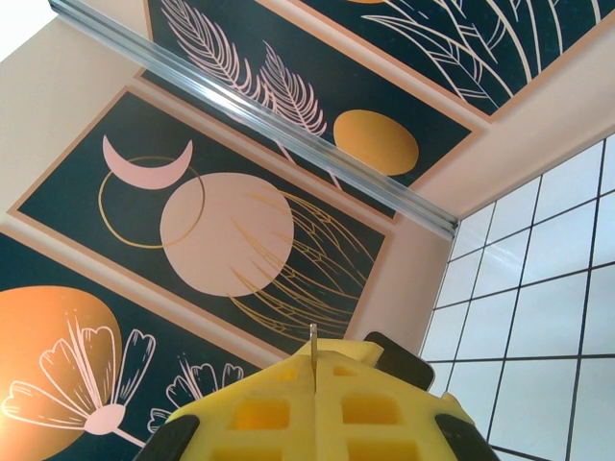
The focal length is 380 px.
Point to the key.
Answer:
(314, 338)

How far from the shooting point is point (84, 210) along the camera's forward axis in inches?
26.32

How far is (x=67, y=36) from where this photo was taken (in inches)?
30.39

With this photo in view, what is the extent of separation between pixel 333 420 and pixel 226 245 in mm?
673

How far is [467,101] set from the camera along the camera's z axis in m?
0.578

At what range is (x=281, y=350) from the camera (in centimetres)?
67.8

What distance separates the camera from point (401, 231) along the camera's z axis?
0.818 meters

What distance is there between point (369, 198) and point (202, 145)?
1.202ft

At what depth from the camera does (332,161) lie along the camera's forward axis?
2.654 ft

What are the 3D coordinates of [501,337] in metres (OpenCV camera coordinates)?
(0.247, 0.131, 0.480)

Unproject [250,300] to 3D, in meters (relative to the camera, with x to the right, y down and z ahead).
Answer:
(-0.104, 0.120, 0.694)

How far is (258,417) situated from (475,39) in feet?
1.852

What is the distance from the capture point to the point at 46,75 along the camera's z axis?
73.4 centimetres

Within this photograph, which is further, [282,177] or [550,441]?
[282,177]

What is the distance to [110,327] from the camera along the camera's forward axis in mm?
621

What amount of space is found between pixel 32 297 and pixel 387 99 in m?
0.668

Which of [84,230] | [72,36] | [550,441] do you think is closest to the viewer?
[550,441]

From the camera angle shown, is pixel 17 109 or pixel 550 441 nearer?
pixel 550 441
